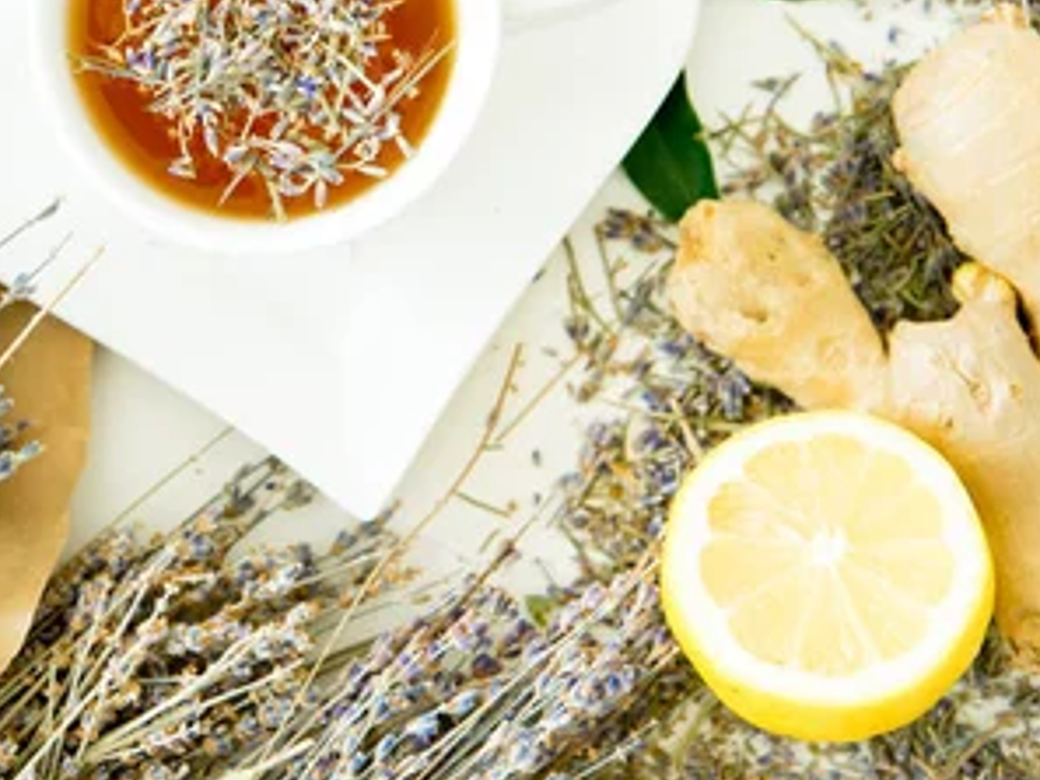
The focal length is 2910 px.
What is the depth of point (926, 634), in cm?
51.8
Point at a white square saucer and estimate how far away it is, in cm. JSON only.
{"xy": [414, 267], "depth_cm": 54.3}
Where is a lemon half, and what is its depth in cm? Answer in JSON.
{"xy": [828, 575], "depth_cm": 52.4}
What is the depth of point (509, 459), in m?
0.566
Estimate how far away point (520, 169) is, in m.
0.541
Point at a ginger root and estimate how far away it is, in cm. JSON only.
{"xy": [1006, 327], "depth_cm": 53.8}
